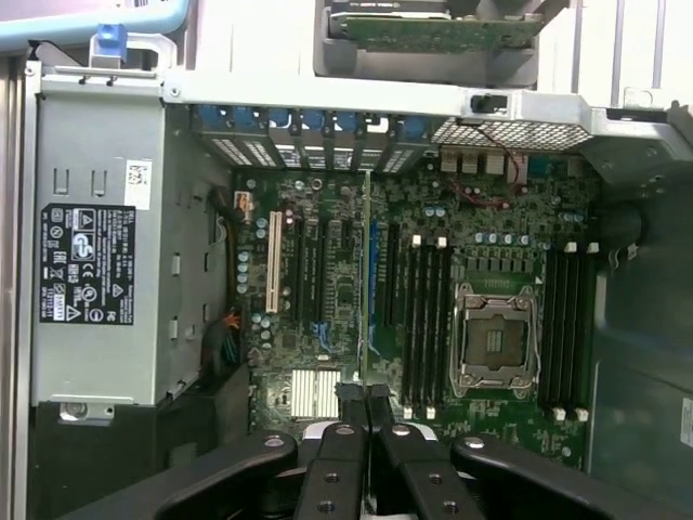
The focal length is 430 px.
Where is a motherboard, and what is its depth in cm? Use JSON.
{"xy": [436, 282], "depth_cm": 37.7}
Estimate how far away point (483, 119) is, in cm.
22.8
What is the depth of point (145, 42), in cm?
25.3
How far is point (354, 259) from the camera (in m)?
0.376
